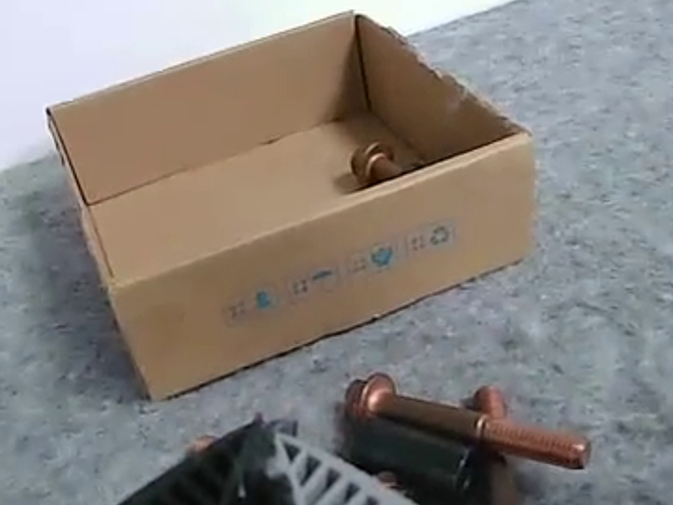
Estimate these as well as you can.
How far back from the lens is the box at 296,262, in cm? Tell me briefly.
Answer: 27.0 centimetres, roughly.
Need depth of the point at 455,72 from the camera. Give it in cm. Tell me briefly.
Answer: 44.9 centimetres from the camera.
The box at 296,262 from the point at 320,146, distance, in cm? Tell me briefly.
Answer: 14.4 centimetres or so.
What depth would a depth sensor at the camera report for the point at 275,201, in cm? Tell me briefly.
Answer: Around 37.2 centimetres.
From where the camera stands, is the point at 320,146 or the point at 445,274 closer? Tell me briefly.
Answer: The point at 445,274 is in front.
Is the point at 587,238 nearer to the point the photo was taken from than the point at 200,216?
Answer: yes
